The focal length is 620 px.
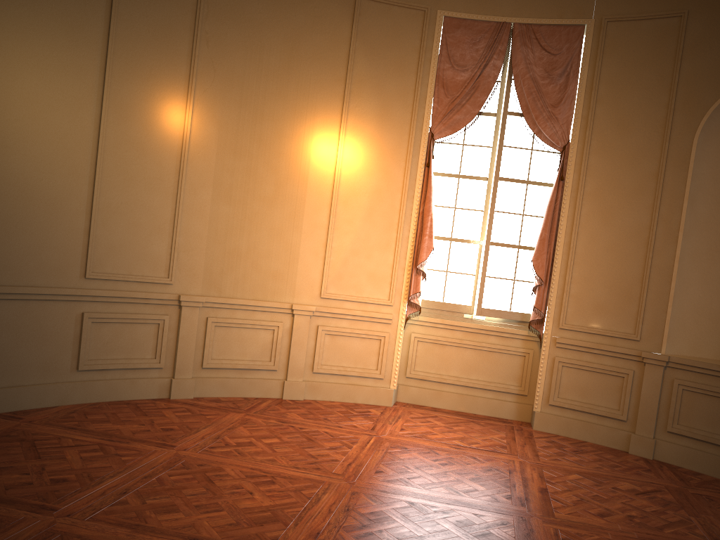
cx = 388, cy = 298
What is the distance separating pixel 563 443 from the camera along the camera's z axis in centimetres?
543

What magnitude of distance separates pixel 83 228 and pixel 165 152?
0.90 metres

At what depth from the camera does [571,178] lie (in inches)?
224

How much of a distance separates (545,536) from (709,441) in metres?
2.36

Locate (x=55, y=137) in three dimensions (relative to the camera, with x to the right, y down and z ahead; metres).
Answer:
(-2.36, -1.14, 4.42)

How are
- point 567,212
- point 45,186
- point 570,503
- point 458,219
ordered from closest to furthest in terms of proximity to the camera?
1. point 570,503
2. point 45,186
3. point 567,212
4. point 458,219

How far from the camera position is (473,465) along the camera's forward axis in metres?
4.49

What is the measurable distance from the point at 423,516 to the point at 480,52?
4.31 meters

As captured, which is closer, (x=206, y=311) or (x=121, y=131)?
(x=121, y=131)

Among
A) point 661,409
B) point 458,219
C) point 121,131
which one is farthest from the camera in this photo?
point 458,219

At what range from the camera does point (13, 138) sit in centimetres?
418

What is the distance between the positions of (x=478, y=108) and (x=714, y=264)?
2.52 meters

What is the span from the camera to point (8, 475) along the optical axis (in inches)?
130

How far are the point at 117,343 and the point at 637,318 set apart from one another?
4354mm

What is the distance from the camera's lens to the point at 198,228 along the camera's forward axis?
5297mm

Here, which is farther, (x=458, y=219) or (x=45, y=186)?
(x=458, y=219)

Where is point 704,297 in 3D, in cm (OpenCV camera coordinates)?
(273, -1, 540)

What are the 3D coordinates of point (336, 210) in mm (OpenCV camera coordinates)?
(-488, -823, 5817)

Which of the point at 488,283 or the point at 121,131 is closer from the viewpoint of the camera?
the point at 121,131

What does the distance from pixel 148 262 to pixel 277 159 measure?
144 cm

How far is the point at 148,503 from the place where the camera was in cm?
317

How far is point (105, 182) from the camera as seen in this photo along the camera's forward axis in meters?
4.75

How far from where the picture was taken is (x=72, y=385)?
15.5 feet
